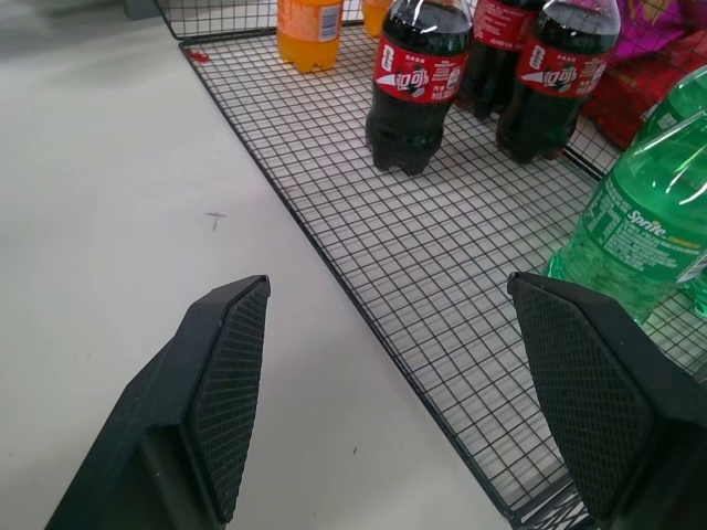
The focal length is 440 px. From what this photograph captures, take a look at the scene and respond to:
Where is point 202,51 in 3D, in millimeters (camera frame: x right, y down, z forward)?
(-150, -219, 442)

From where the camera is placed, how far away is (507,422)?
23.2 centimetres

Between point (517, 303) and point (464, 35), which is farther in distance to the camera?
point (464, 35)

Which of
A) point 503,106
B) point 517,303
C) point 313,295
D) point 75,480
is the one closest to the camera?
point 75,480

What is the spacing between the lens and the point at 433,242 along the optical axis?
311 millimetres

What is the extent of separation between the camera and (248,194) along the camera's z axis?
31.7cm

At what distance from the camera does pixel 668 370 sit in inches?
2.46

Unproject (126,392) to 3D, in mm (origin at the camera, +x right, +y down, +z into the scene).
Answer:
(-32, 19, 63)

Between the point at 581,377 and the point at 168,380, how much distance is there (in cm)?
6.6

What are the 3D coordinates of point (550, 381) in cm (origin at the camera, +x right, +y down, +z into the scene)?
(3.9, 2.2, 8.3)

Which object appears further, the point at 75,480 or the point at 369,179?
the point at 369,179

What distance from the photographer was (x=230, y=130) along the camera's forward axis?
14.40 inches

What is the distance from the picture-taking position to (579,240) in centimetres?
23.2

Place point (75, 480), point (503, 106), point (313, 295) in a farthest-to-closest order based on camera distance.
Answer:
point (503, 106)
point (313, 295)
point (75, 480)

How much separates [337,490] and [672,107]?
22.9 centimetres

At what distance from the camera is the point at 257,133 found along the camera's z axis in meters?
0.37

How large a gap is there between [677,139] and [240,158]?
0.28m

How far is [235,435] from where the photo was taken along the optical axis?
0.247 ft

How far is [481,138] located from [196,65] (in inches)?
11.16

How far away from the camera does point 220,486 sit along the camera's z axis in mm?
68

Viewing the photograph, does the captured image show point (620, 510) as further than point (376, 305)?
No

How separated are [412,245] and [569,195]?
153mm
